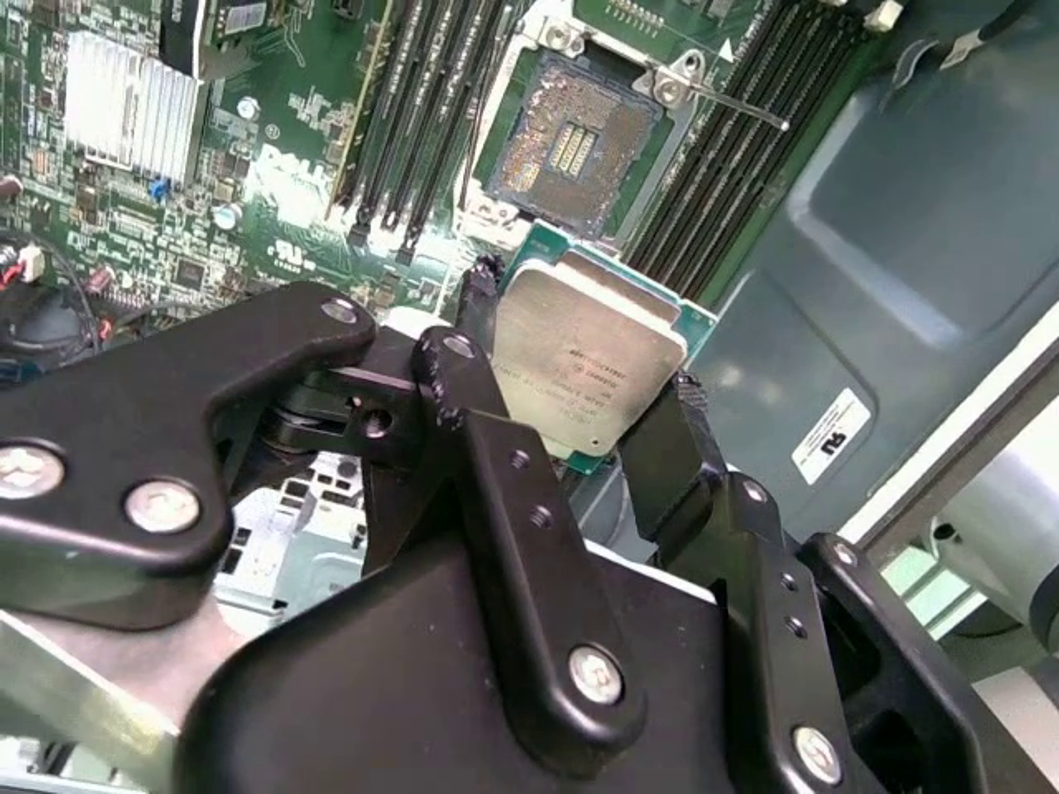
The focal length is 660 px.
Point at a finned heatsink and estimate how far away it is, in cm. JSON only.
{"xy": [126, 98], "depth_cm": 23.8}
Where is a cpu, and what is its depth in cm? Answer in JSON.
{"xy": [586, 356], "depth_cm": 14.7}
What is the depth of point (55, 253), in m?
0.274
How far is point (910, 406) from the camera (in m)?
0.179
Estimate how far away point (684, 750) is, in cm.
6.7
